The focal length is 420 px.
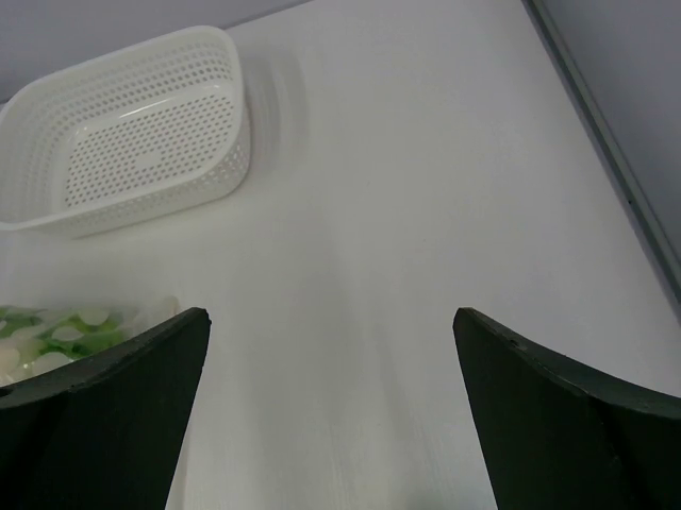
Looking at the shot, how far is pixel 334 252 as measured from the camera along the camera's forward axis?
476mm

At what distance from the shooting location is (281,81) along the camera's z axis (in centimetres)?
58.6

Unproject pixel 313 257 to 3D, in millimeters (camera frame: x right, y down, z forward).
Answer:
(-31, -1, 479)

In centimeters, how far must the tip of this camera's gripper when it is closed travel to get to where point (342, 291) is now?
30.9

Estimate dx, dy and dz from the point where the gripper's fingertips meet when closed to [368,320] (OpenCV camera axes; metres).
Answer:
(0.033, 0.045, 0.290)

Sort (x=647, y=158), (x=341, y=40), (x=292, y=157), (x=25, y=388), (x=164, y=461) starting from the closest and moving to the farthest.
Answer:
(x=25, y=388) → (x=164, y=461) → (x=647, y=158) → (x=292, y=157) → (x=341, y=40)

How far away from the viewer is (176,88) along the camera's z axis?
0.60 m

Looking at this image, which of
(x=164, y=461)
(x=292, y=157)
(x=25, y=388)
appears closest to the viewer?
(x=25, y=388)

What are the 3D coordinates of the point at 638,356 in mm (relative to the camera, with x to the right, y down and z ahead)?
(270, 89, 372)

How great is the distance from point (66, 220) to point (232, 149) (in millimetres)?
226

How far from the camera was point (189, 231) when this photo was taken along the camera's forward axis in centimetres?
53.1

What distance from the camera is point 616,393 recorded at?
0.08 metres

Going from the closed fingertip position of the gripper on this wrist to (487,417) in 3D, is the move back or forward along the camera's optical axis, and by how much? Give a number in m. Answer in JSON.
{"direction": "back", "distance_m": 0.031}

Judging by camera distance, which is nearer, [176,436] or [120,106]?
[176,436]

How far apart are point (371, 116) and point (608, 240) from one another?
304 mm

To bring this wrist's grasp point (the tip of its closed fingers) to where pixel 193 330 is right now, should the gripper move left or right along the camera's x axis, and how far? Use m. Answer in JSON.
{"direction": "left", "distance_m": 0.043}

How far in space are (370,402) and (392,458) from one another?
0.177ft

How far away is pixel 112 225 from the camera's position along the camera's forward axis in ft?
1.82

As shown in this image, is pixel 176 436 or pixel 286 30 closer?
pixel 176 436

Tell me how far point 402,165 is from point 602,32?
0.25 meters

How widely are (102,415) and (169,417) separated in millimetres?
36

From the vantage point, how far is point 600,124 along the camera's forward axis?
1.489ft

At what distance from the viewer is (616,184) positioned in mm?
431

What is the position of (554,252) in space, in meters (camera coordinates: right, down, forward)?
(0.218, -0.006, 0.421)

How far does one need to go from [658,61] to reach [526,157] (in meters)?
0.14

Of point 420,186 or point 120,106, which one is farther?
point 120,106

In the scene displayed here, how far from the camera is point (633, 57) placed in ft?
1.32
